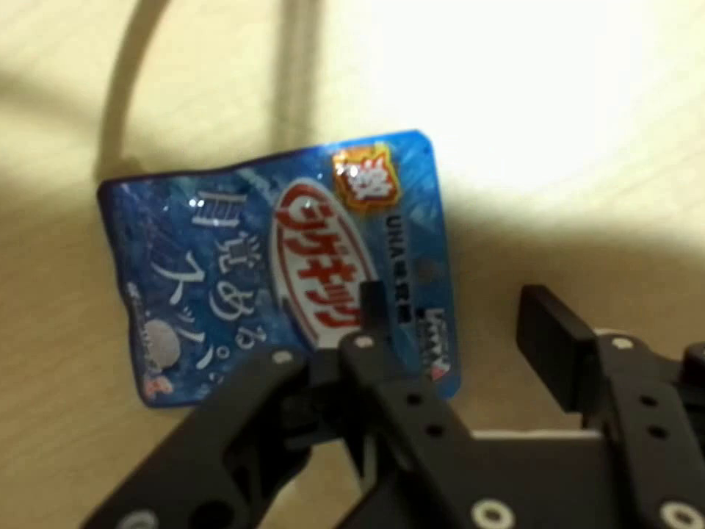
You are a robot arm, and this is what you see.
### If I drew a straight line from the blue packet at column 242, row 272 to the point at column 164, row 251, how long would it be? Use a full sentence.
The direct distance between the blue packet at column 242, row 272 and the point at column 164, row 251 works out to 2.9cm.

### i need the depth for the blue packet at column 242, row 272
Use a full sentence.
The camera sees the blue packet at column 242, row 272 at a depth of 18.6cm.

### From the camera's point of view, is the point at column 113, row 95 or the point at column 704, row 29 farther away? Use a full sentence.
When the point at column 704, row 29 and the point at column 113, row 95 are compared by camera distance, the farther is the point at column 113, row 95.

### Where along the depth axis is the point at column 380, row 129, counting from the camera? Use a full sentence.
The z-distance from the camera to the point at column 380, row 129 is 17.5cm.

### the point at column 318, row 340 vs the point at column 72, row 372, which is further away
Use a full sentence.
Of the point at column 318, row 340 and the point at column 72, row 372, the more remote from the camera is the point at column 72, row 372.

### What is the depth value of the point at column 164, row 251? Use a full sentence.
Looking through the camera, the point at column 164, row 251 is about 18.9cm away.

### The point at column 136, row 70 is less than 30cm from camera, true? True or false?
true

